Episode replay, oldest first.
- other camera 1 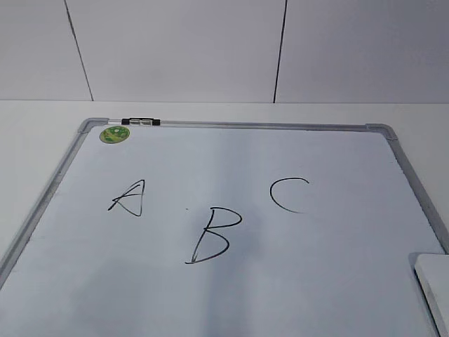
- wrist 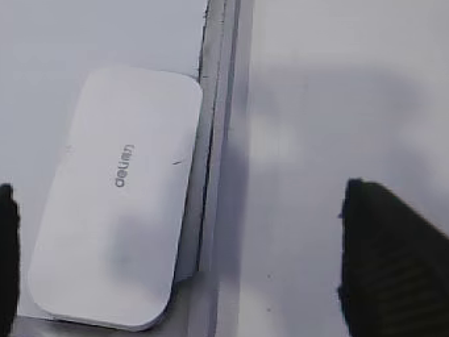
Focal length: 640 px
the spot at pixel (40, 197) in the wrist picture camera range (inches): 12.5
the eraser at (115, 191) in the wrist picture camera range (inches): 11.3
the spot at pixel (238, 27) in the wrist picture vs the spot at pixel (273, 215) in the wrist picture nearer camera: spot at pixel (273, 215) in the wrist picture
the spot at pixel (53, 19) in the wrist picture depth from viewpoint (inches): 14.9
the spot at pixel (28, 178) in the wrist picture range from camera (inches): 12.7
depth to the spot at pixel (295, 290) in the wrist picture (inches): 12.4
